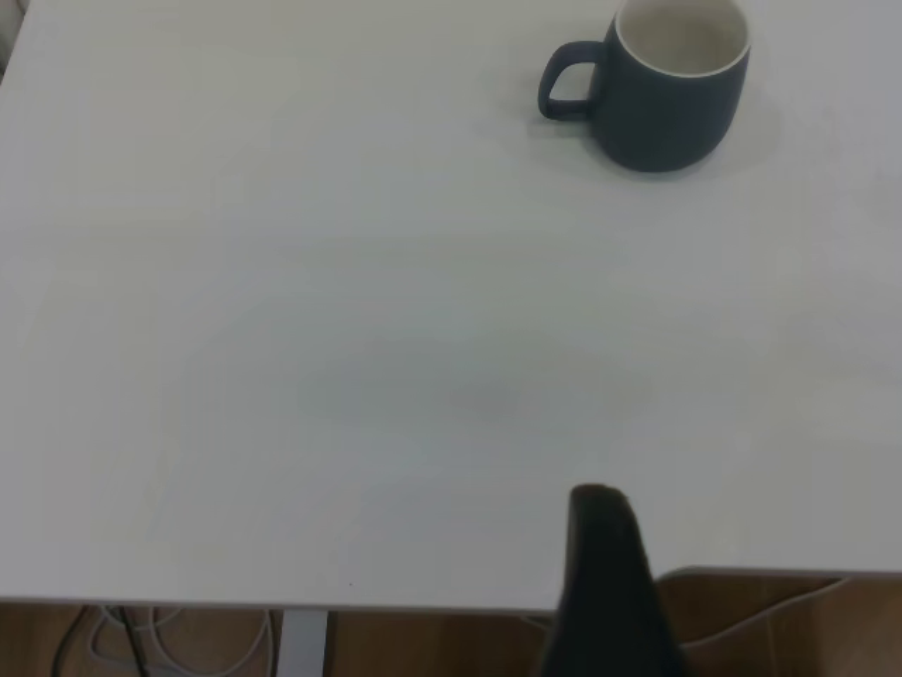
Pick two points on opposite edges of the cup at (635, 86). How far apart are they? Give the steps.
Real size: about 12.5 cm
Opposite edges: (540, 86), (742, 86)
Size in pixels = 742 - 540 = 202 px
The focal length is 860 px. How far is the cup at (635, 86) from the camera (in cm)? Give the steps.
Distance = focal length * real size / size in pixels = 860 * 12.5 / 202 = 53.2 cm
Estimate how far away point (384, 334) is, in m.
0.522
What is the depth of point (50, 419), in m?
0.496
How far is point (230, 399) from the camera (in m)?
0.503
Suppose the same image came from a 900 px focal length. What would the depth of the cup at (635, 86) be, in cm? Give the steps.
Distance = focal length * real size / size in pixels = 900 * 12.5 / 202 = 55.7 cm
